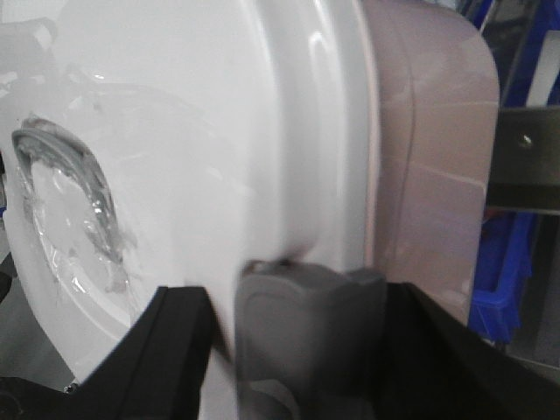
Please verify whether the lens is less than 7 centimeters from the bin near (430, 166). No
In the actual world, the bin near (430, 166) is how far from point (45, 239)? 19.8 centimeters
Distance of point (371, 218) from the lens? 9.3 centimeters
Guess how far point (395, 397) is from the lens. 7.7 centimeters
